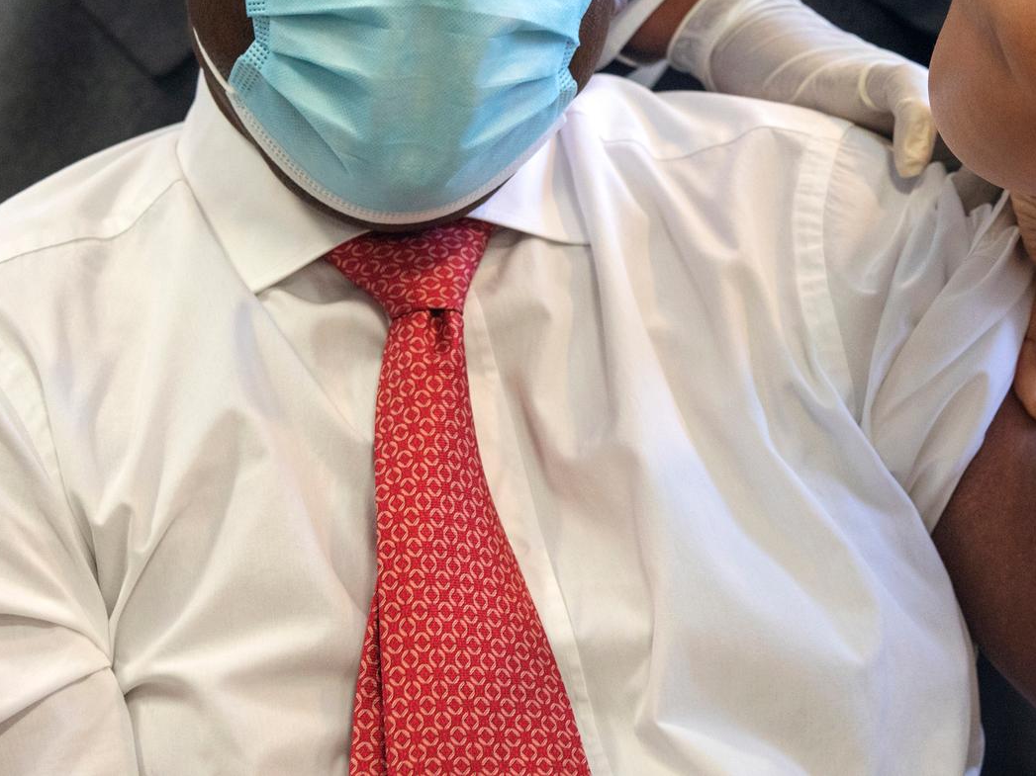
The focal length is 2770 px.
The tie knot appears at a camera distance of 40.6 inches.
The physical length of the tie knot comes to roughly 2.1 inches.
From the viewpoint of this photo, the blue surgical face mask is 38.3 inches away.
